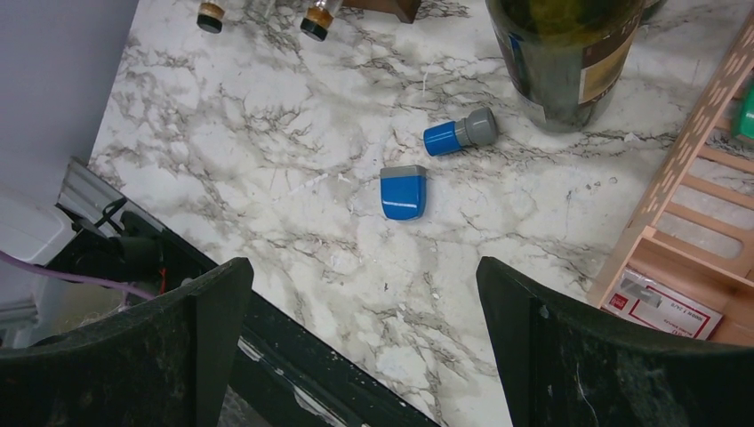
If image x increased to the left instead, would the x of the wine bottle at (564, 37) minus the x of the small blue plastic cap at (441, 141) be negative or positive?
Negative.
To set a block down between the small blue plastic cap at (441, 141) and the wine bottle at (564, 37) in the image, which side of the small blue plastic cap at (441, 141) should it go on, left or right?
Right.
Applying a synthetic depth-of-field filter focused right near the lens, which would lose more detail, the wine bottle at (564, 37) or the small blue plastic cap at (441, 141)?
The small blue plastic cap.
Would the small blue plastic cap at (441, 141) need a longer hook than the wine bottle at (564, 37) to pull it in to the camera?
Yes.
